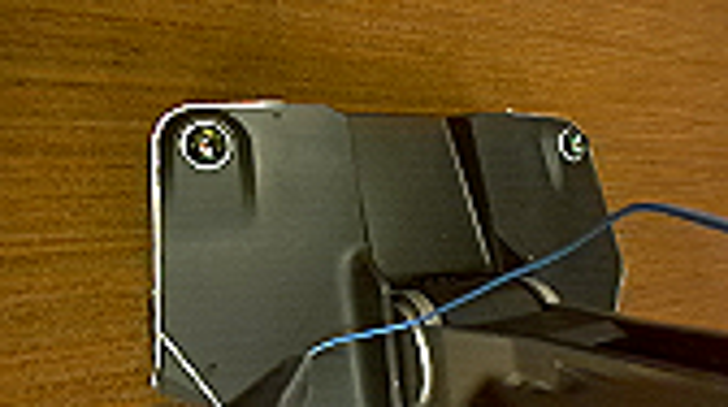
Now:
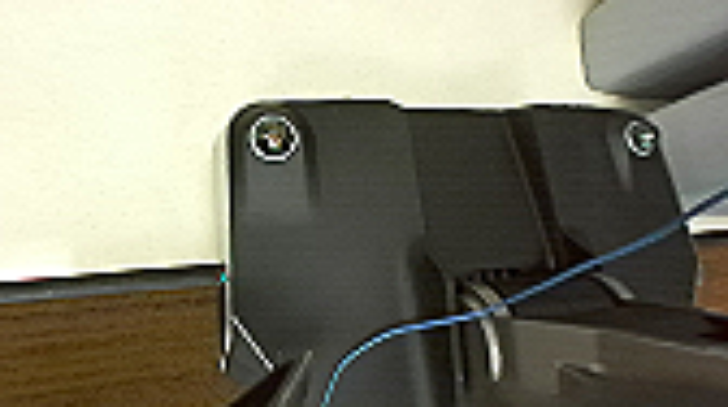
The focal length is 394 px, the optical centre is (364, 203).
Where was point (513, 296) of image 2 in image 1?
[444, 305]
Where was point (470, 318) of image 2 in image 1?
[405, 326]
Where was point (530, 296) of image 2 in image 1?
[461, 305]
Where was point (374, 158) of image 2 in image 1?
[313, 166]
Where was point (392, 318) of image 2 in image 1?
[330, 327]
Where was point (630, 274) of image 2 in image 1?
[558, 278]
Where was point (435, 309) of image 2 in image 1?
[371, 318]
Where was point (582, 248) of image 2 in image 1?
[516, 253]
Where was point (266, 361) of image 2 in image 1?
[197, 378]
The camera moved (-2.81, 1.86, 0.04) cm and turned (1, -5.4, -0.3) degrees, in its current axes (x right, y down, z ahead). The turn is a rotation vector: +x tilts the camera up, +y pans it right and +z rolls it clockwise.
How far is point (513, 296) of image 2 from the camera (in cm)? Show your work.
Match in image 1: (444, 305)
Lens distortion: small
Without the rotation = (444, 305) rotated by (-1, 5.4, 0.3) degrees = (483, 315)
Shift in x = 483 - 513 = -30 px
Pixels from centre = 483 - 364 = 119 px
Depth = (focal length * move right - pixels from centre * move ahead) / shift = (394 * (-2.81) - 119 * 0.04) / (-30) = (-1107.14 - 4.76) / (-30) = -1111.9 / (-30) = 37.1 cm
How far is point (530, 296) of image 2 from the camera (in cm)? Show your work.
Match in image 1: (461, 305)
Lens distortion: small
Without the rotation = (461, 305) rotated by (-1, 5.4, 0.3) degrees = (501, 316)
Shift in x = 501 - 530 = -29 px
Pixels from centre = 501 - 364 = 137 px
Depth = (focal length * move right - pixels from centre * move ahead) / shift = (394 * (-2.81) - 137 * 0.04) / (-29) = (-1107.14 - 5.48) / (-29) = -1112.62 / (-29) = 38.4 cm
